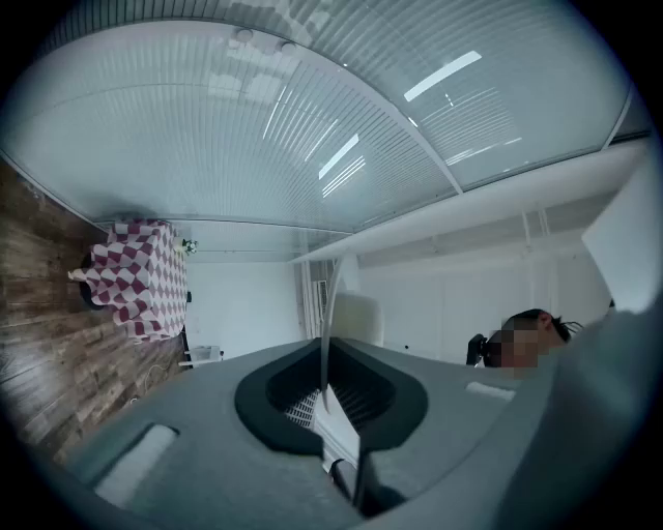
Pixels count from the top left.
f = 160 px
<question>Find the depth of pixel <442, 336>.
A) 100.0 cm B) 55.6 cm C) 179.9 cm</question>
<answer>C</answer>
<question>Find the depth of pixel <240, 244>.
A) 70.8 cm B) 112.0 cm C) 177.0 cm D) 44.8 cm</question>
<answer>C</answer>
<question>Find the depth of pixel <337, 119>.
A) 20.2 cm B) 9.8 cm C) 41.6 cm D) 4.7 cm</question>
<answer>C</answer>
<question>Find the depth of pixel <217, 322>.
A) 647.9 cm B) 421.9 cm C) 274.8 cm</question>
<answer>C</answer>
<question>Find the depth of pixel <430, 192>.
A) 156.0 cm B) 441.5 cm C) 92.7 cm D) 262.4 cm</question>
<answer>C</answer>
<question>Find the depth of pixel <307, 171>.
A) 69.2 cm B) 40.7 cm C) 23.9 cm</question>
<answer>A</answer>
